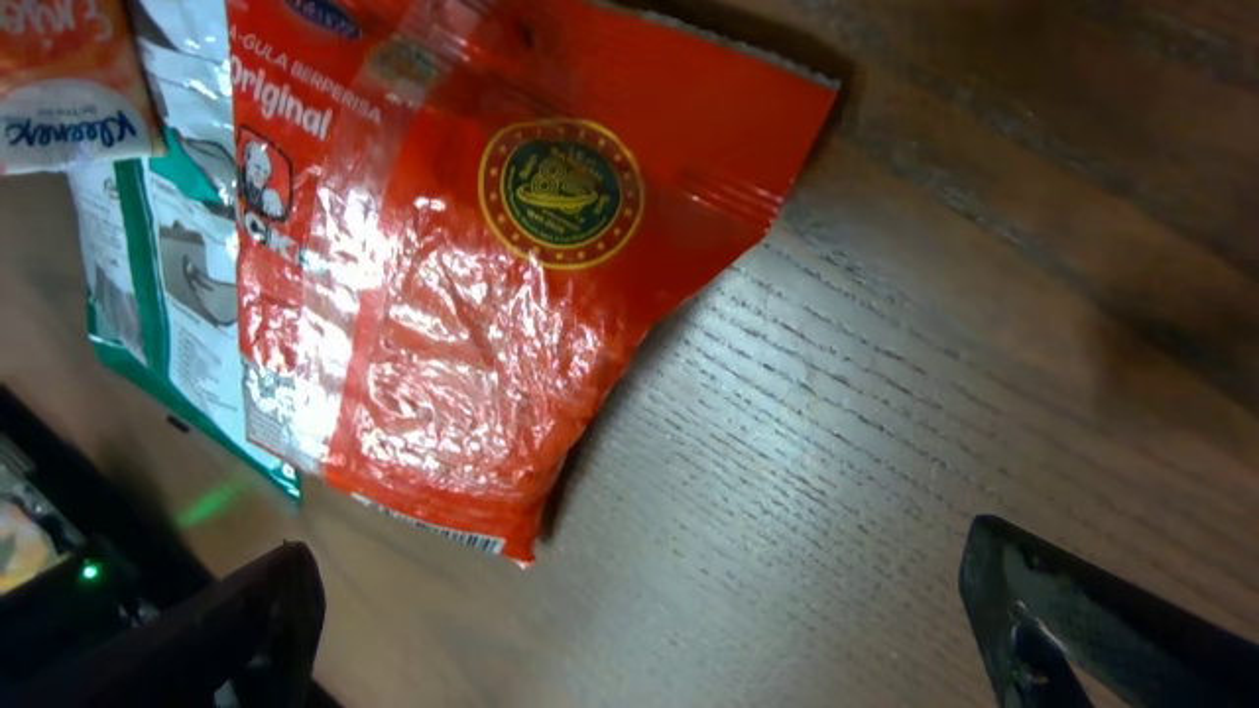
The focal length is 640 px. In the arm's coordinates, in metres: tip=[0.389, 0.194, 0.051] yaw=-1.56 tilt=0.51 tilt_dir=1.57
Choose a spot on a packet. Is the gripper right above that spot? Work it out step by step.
Packet: pixel (514, 183)
Going straight down, the gripper lands at: (760, 405)
Offset right in the image ≈ -0.036 m
Offset up in the image ≈ 0.051 m
Image right, in the arm's axes = (cos(yaw), sin(yaw)) = (cos(-1.56), sin(-1.56)) = (0.011, -1.000)
Image up, in the arm's axes = (-sin(yaw), cos(yaw)) = (1.000, 0.011)
Move = offset right × image right + offset up × image up = -0.036 × (0.011, -1.000) + 0.051 × (1.000, 0.011) = (0.051, 0.037) m
New position = tip + move = (0.389, 0.194) + (0.051, 0.037) = (0.440, 0.231) m
Distance to move = √(0.051² + 0.037²) = 0.063 m
Lined up (within 0.02 m)? 0.063 ≥ 0.02, so no
